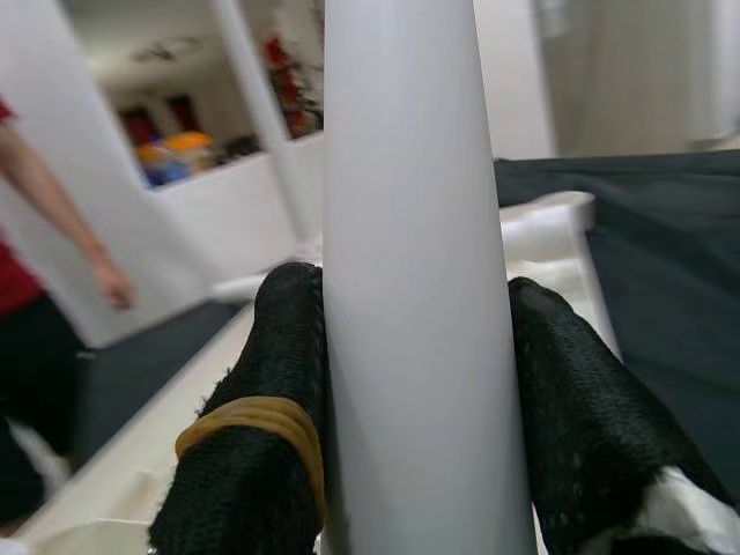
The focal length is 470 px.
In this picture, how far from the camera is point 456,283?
The depth is 74 mm.
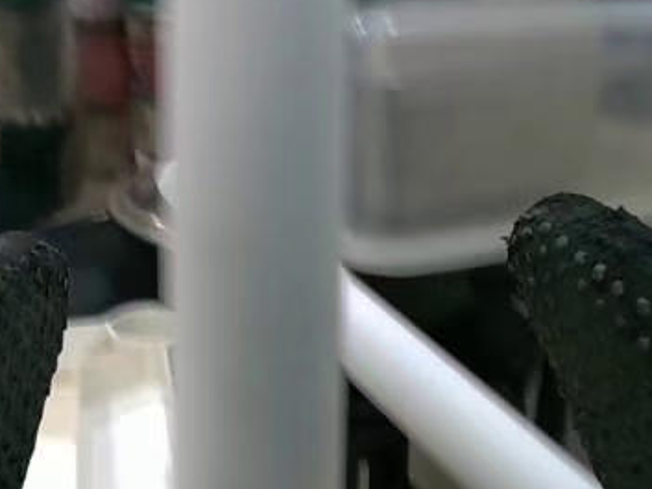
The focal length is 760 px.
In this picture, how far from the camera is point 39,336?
The depth is 87 mm.
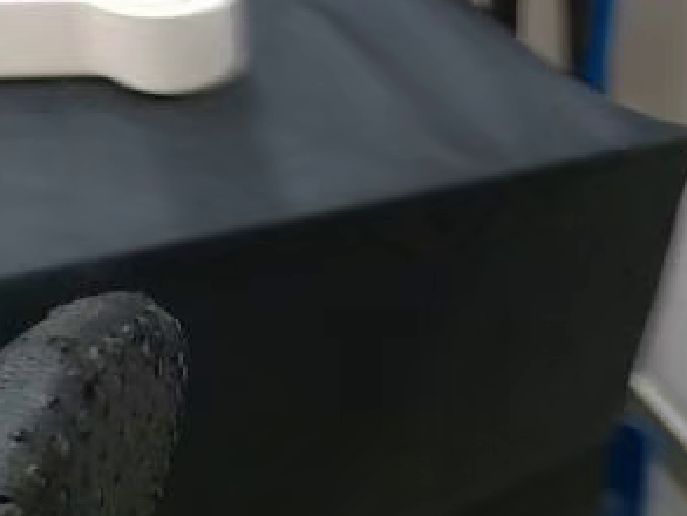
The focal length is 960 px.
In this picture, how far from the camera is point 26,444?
The depth is 70 mm.
